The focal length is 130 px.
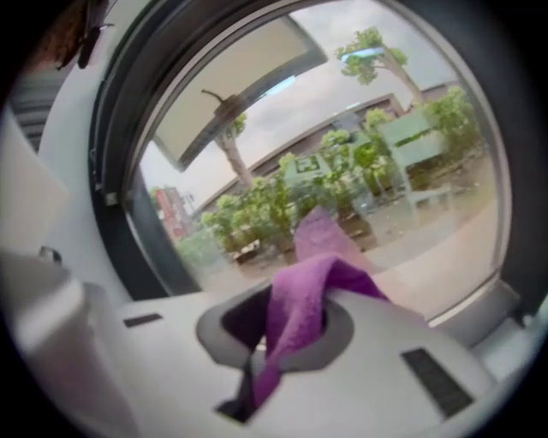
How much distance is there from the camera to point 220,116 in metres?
0.382

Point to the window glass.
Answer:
[360,154]

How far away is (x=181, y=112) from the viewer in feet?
1.216

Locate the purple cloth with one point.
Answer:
(307, 281)

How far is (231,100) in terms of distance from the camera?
341 millimetres
